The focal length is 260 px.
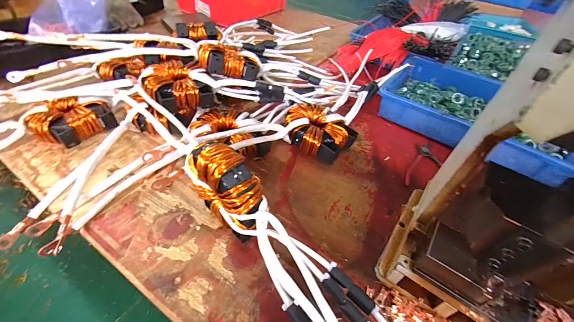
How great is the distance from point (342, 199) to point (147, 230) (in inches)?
12.89

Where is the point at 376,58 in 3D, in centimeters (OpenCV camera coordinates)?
(26.9, -30.8, 78.0)

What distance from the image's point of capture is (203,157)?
0.32 metres

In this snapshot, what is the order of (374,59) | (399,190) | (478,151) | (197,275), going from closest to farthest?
1. (478,151)
2. (197,275)
3. (399,190)
4. (374,59)

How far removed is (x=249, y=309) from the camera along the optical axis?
33.9cm

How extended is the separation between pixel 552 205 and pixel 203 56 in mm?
575

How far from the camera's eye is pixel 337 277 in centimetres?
32.3

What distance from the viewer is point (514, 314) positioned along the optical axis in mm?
296

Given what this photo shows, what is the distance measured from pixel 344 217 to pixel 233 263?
19.9 centimetres

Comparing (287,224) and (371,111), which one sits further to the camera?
(371,111)

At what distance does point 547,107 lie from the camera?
0.18 metres

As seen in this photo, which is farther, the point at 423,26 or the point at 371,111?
the point at 423,26

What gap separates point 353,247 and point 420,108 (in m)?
0.37

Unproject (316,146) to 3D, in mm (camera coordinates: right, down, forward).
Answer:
(57, -28, 512)

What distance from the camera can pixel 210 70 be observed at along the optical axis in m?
0.54

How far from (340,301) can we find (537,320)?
8.91 inches

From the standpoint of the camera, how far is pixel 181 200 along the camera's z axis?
445 millimetres

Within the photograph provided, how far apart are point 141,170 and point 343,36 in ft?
2.95

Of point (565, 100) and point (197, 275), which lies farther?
point (197, 275)

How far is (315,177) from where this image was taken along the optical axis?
0.51 meters

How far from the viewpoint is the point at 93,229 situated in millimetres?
393

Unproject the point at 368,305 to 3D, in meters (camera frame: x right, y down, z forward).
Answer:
(0.094, 0.166, 0.300)

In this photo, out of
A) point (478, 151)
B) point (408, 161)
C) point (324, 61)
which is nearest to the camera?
point (478, 151)
